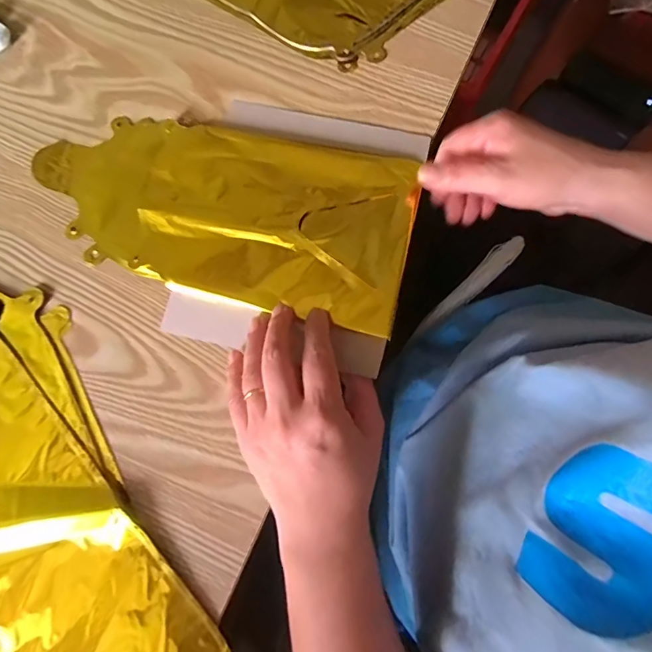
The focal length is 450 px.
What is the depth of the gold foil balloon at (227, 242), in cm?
34.4
